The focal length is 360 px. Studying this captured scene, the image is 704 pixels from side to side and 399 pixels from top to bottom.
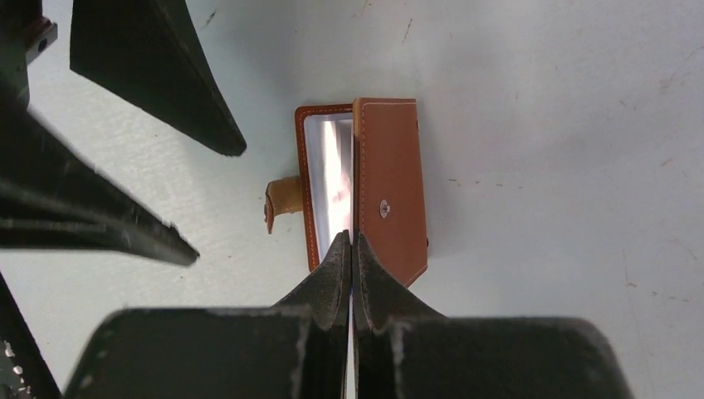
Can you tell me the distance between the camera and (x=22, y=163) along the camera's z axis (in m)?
0.084

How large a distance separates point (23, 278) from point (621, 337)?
406 millimetres

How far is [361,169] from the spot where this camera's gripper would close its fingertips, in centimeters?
3.0

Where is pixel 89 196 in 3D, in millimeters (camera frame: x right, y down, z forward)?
(-76, -1, 101)

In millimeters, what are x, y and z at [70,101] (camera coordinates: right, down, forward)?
(-163, -56, 203)

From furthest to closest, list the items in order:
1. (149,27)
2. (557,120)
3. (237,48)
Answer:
(557,120)
(237,48)
(149,27)

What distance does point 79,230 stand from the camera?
123 millimetres

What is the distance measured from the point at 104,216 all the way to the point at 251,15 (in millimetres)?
147

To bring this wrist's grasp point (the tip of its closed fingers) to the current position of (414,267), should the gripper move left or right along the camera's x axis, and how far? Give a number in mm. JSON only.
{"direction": "right", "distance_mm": 36}

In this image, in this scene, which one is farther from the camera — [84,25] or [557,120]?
[557,120]

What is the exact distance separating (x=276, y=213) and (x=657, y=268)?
271 millimetres

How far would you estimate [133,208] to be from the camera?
0.116 meters

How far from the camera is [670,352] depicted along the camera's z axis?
26.7cm

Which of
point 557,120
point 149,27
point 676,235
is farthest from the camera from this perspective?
point 676,235

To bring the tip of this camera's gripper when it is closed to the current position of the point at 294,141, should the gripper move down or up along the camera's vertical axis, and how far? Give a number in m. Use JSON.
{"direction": "up", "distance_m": 0.052}

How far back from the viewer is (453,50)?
0.216 metres

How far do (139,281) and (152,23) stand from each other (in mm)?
163

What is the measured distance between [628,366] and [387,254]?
0.234 m

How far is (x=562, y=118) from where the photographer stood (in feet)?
0.751

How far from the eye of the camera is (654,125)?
23.5 cm

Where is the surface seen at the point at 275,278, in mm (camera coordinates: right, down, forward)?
(-52, 51, 231)

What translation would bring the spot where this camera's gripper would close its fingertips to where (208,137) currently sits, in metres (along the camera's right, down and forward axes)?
(-0.069, -0.047, 0.022)

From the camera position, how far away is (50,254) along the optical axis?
0.216m

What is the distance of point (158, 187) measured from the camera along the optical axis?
215 mm

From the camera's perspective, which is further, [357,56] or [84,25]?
[357,56]

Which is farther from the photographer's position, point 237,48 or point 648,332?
point 648,332

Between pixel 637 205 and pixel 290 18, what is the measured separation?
0.849 feet
